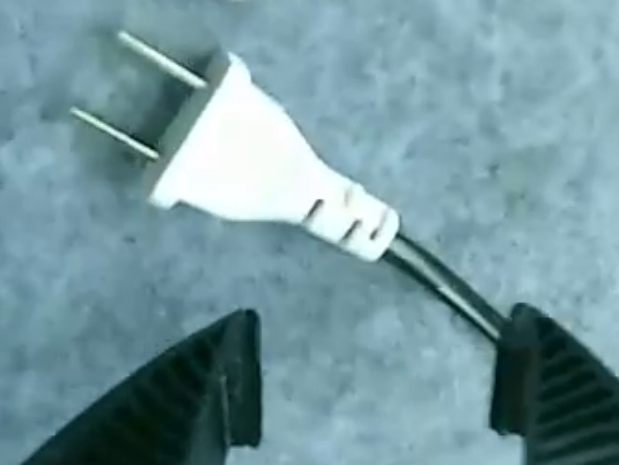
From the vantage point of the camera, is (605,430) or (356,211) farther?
(356,211)

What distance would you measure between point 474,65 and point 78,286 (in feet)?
0.24

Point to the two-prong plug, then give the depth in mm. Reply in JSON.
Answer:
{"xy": [242, 152], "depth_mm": 123}

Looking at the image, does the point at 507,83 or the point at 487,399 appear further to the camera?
the point at 487,399

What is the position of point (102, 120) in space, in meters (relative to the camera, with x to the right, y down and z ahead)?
(-0.031, -0.017, 0.125)

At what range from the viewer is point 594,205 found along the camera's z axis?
0.14 m

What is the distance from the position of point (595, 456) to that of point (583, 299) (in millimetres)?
58

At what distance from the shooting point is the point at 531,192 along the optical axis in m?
0.14

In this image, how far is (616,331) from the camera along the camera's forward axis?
151mm

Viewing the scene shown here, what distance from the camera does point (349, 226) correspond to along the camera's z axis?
0.435ft

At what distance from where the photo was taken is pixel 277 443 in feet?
0.50

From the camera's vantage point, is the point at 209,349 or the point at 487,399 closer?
the point at 209,349

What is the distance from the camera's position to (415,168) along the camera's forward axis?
134 mm

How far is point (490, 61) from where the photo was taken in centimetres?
12.9

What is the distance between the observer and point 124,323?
139 millimetres

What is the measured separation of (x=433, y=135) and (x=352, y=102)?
0.01 m

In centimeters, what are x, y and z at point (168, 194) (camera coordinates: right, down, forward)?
(-2.1, -0.6, 12.2)

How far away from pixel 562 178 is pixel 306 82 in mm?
46
